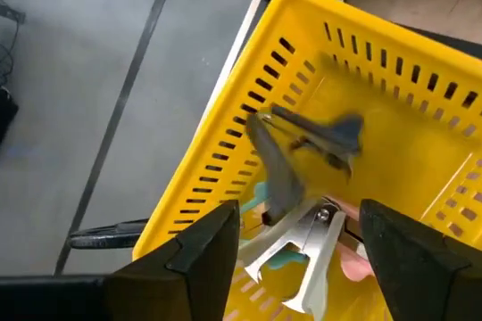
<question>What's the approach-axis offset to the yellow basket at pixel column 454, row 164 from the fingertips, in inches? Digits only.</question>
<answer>1.3</answer>
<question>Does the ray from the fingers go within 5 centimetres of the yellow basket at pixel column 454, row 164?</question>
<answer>No.</answer>
